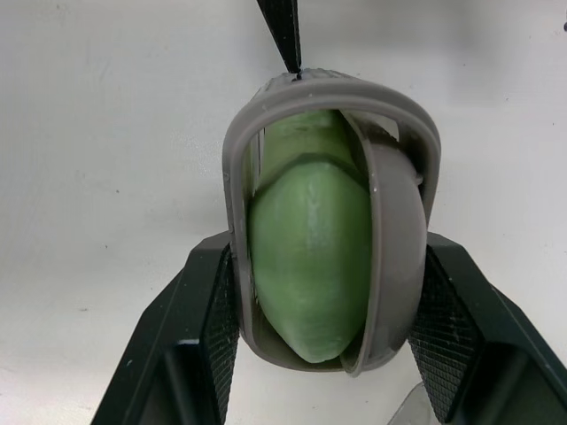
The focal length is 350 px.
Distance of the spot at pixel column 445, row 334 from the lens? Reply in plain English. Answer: The picture puts the spot at pixel column 445, row 334 at a depth of 6.5 centimetres.
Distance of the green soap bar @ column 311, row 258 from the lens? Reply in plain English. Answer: The picture puts the green soap bar @ column 311, row 258 at a depth of 6.3 centimetres.
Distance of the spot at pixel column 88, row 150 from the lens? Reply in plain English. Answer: The picture puts the spot at pixel column 88, row 150 at a depth of 12.1 centimetres.
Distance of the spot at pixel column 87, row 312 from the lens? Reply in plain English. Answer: The picture puts the spot at pixel column 87, row 312 at a depth of 12.7 centimetres.
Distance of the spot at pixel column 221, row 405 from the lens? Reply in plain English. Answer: The picture puts the spot at pixel column 221, row 405 at a depth of 6.6 centimetres.
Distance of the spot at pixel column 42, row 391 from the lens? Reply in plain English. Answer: The picture puts the spot at pixel column 42, row 391 at a depth of 12.9 centimetres.
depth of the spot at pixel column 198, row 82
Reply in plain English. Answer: The camera sees the spot at pixel column 198, row 82 at a depth of 12.3 centimetres.
